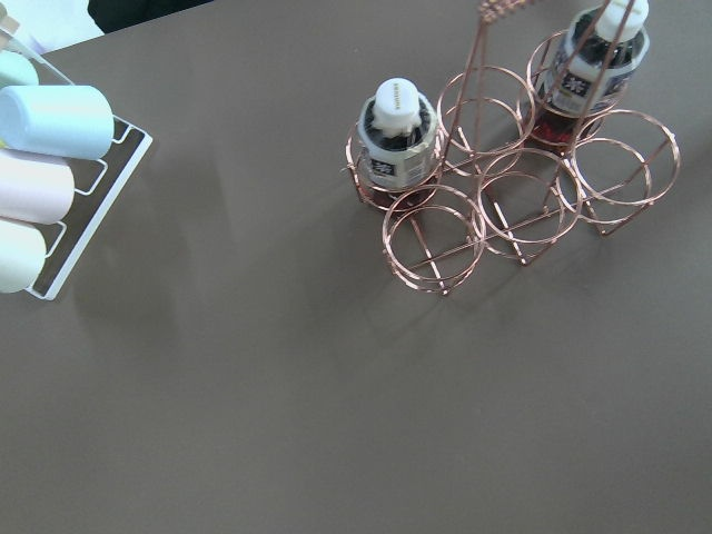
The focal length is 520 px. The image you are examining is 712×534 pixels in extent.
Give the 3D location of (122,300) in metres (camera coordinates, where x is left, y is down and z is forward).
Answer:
(0.263, 0.035, 0.582)

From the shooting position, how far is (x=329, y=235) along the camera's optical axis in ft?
1.869

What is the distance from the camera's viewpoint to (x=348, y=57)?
613mm

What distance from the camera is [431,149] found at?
40.4cm

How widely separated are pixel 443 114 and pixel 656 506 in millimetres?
448

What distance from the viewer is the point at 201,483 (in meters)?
0.530

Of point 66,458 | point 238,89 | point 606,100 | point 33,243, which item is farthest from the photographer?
point 238,89

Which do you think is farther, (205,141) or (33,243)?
(205,141)

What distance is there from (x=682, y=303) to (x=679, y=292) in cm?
1.1

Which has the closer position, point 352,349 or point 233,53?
point 352,349

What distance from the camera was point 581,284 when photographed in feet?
1.728

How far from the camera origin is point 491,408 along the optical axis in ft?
1.680

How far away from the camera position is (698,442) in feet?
1.585

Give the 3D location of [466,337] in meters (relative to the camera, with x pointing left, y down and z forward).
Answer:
(-0.112, 0.069, 0.529)

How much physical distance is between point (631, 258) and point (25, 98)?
60.8cm

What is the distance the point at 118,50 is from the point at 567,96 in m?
0.544

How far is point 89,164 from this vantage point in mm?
617

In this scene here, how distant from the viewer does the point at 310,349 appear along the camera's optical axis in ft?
1.790

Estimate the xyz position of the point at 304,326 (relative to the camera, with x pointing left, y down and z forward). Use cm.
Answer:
(5.6, 6.0, 55.2)

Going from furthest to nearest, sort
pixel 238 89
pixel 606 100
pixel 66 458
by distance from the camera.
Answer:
pixel 238 89 > pixel 66 458 > pixel 606 100

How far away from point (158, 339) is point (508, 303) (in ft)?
1.240

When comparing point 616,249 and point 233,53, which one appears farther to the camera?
point 233,53

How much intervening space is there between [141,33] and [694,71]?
65.3cm
